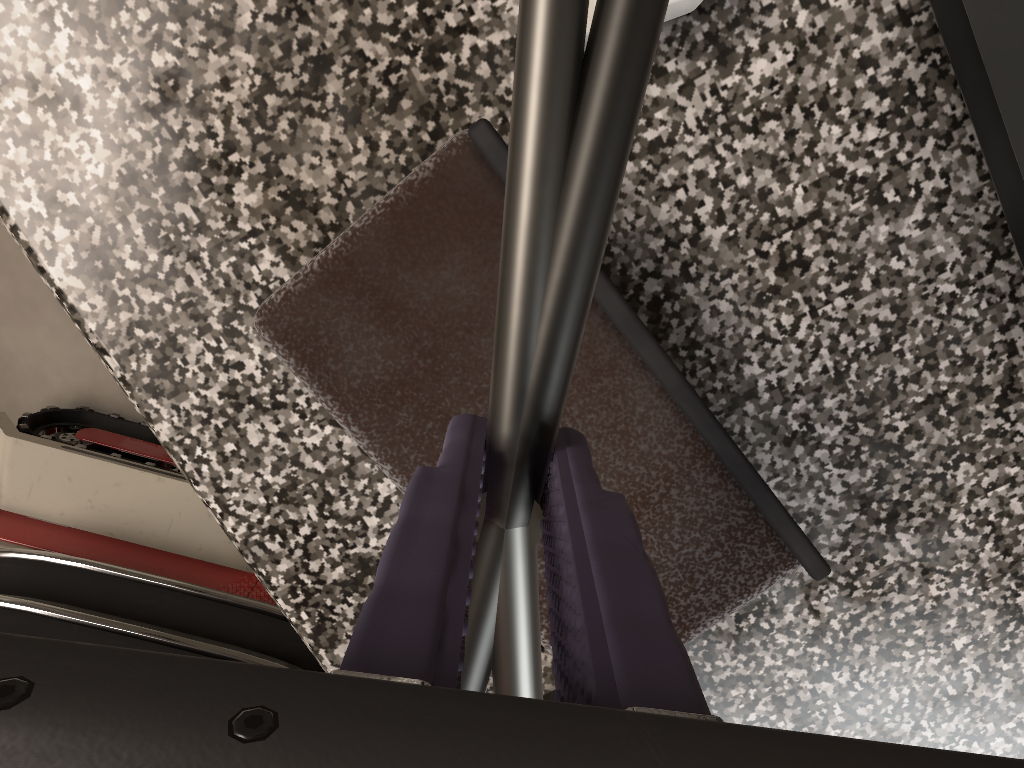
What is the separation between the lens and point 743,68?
1.165 ft

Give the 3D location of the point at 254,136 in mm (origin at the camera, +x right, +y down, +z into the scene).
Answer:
(-140, -135, 363)

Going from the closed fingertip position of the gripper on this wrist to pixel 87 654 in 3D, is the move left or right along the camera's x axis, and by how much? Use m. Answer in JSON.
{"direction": "left", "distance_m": 0.046}

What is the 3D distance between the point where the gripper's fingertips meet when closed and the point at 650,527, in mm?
144

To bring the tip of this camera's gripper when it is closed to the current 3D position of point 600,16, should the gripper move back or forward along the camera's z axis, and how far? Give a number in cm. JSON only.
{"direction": "back", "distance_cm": 5.8}

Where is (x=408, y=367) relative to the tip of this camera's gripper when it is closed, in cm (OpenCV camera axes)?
(-4.8, -3.0, 9.8)

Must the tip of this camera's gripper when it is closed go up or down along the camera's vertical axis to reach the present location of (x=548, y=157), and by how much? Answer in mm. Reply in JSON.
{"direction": "up", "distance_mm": 76}

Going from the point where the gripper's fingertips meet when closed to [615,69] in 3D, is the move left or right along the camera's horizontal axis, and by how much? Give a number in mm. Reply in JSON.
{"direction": "right", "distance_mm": 23}

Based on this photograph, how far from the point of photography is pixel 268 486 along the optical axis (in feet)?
1.362

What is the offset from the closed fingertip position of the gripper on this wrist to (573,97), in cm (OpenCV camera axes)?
(1.4, -9.0, -5.1)

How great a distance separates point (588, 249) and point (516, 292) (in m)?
0.021

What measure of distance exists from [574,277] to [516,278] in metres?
0.014

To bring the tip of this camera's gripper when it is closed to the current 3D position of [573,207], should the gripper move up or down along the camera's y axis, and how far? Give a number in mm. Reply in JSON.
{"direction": "up", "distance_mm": 65}

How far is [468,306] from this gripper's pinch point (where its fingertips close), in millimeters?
109

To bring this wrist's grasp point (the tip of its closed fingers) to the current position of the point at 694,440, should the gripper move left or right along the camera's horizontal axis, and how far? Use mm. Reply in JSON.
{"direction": "right", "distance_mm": 85}

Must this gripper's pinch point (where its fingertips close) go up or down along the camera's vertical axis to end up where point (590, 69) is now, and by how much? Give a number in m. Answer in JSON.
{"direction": "up", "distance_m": 0.094}

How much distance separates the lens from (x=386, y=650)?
94 mm

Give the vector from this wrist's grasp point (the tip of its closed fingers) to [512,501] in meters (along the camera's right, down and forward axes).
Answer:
(0.000, 0.009, -0.024)

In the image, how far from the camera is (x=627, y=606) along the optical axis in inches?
4.48

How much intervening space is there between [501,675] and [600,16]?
182 mm
